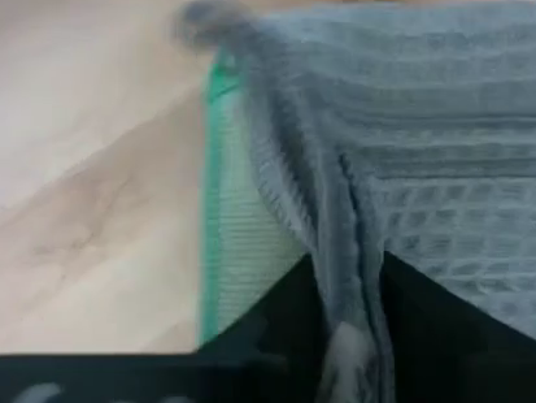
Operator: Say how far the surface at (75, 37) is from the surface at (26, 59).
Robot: 2.4 cm.
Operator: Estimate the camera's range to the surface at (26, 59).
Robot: 20.0 cm.
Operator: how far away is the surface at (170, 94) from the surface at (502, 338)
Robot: 17.8 cm.
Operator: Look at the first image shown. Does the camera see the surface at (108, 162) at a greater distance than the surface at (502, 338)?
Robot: Yes.
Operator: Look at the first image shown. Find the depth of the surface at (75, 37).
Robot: 19.9 cm.
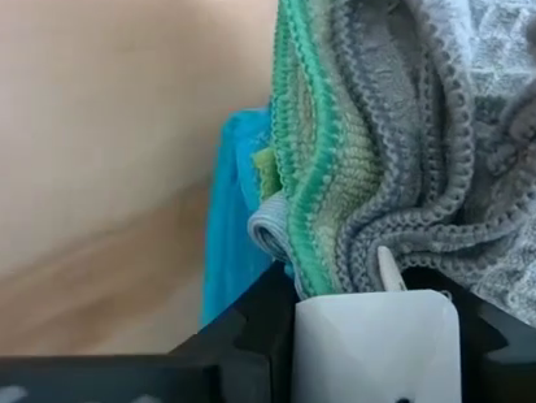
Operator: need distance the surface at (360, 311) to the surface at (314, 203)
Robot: 2.6 cm.
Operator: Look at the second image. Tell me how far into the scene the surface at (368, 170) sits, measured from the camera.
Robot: 8.8 cm.
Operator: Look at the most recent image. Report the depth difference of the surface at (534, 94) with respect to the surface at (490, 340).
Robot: 2.8 cm.
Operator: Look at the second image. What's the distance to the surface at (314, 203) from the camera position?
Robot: 8.7 cm.
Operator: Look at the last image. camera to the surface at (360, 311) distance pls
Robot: 6.9 cm.
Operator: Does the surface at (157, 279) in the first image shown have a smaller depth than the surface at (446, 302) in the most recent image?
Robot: No.
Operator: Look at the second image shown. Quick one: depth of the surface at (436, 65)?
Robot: 8.7 cm.
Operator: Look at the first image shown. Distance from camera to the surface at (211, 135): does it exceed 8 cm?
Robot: Yes.
